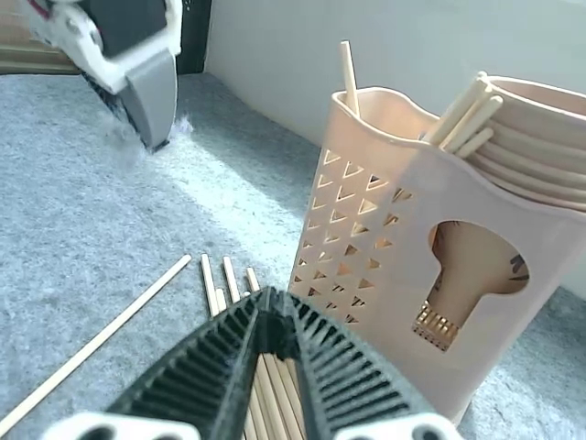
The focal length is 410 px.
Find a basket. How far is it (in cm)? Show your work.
Pixel: (394, 238)
Endpoints: (314, 177), (526, 324)
Span in pixels = √((526 − 314)² + (324 − 177)²) = 258 px
Actual span ≈ 13.6 cm
Distance from the camera = focal length × actual span ÷ span in pixels = 410 × 13.6 ÷ 258 = 21.6 cm
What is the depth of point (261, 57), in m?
0.655
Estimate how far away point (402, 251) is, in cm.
22.5
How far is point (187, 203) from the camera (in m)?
0.396
